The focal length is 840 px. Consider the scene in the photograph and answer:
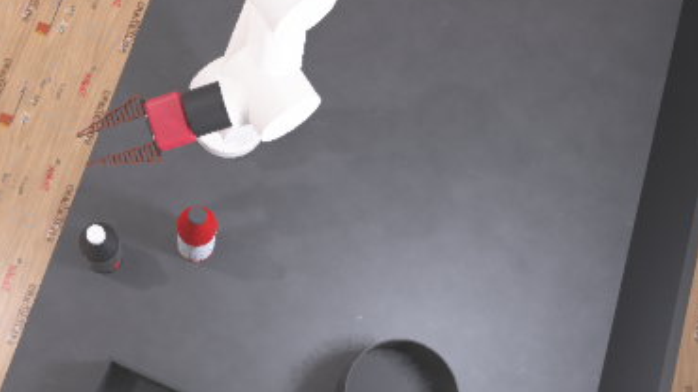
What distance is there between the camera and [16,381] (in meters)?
1.42

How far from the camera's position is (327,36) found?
5.712ft

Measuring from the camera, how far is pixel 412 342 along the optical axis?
1.48m

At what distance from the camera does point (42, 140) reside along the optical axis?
2380 millimetres

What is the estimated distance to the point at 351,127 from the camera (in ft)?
5.55

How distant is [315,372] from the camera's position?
1.53m

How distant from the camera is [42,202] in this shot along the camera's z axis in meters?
2.33

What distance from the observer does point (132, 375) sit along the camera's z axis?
1.46 m

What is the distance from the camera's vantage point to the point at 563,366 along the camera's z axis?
64.10 inches
